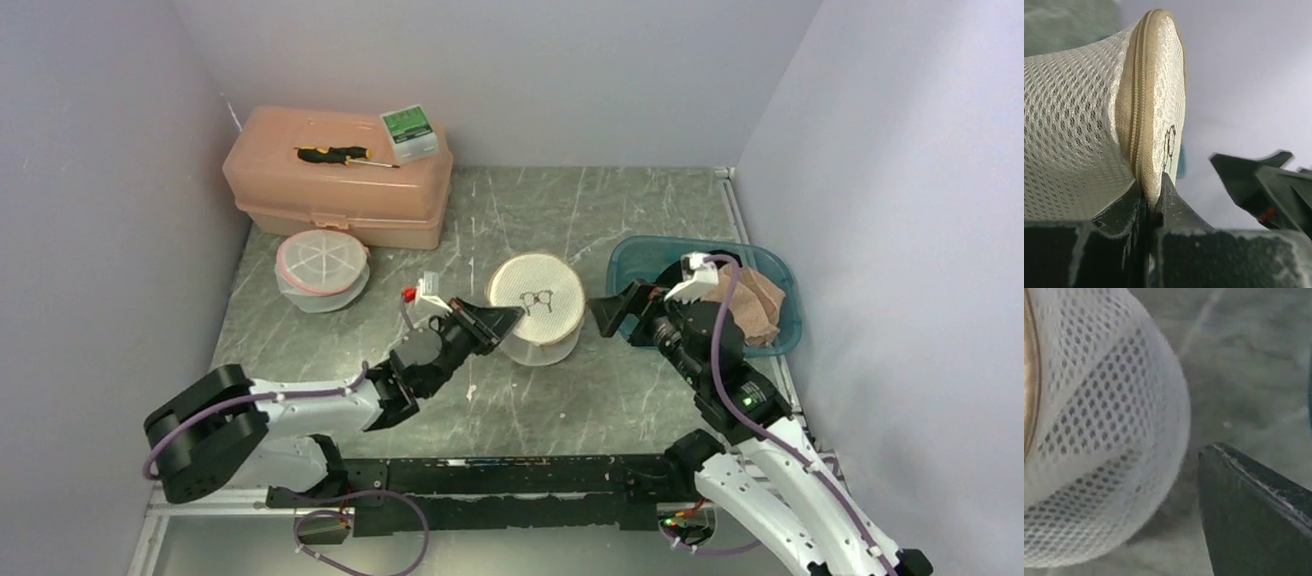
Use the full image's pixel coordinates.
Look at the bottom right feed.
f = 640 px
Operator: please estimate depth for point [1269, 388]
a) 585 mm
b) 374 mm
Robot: b
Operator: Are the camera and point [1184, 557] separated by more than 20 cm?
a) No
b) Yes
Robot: b
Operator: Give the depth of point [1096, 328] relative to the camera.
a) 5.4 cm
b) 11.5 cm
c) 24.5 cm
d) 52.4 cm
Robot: c
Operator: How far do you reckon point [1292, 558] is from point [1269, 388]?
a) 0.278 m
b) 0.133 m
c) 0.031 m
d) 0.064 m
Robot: a
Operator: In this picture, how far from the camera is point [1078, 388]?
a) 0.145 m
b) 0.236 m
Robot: b
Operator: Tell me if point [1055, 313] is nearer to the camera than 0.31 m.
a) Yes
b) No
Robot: a
